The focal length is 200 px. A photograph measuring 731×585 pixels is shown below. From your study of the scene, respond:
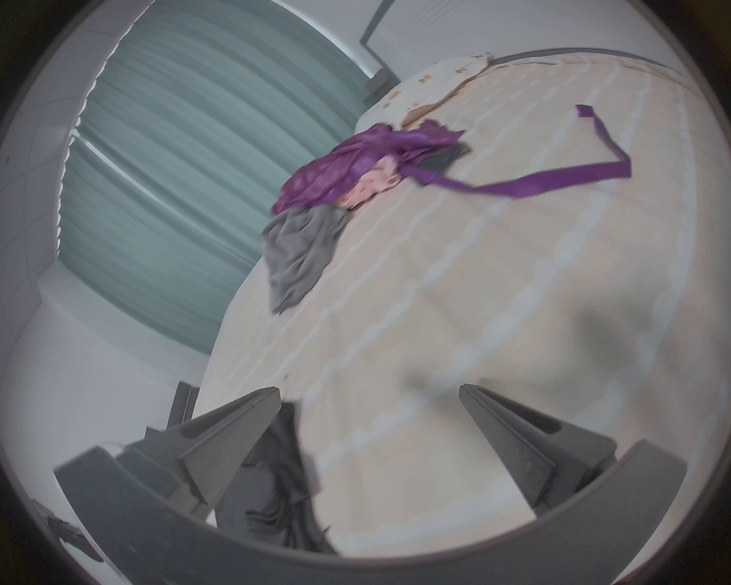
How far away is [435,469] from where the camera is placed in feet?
0.295

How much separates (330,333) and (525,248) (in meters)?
0.213

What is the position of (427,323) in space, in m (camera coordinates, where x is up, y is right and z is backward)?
(-0.024, 0.049, -0.151)

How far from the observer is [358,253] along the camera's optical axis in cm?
28.6

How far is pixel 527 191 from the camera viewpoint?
0.129 meters

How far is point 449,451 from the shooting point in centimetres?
9.2

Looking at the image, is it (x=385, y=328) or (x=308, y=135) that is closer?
(x=385, y=328)

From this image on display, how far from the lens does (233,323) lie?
804mm

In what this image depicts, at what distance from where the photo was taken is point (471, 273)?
0.144 meters

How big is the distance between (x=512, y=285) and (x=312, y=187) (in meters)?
0.372

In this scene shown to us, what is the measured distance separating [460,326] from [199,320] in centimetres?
255.4

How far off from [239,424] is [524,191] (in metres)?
0.243

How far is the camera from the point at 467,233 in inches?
6.44

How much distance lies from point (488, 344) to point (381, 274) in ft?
0.452

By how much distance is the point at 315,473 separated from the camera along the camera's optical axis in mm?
142

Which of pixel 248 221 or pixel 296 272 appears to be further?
pixel 248 221

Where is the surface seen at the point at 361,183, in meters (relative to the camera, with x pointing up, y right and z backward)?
(0.209, -0.006, -0.347)

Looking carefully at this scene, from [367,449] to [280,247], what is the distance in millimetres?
318

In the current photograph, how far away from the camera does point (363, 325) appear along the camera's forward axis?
201mm

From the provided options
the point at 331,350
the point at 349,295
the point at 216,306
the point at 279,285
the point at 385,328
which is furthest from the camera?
the point at 216,306

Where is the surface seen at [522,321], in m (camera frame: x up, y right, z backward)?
(-0.017, 0.097, -0.101)

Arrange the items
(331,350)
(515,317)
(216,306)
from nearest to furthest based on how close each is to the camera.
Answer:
1. (515,317)
2. (331,350)
3. (216,306)
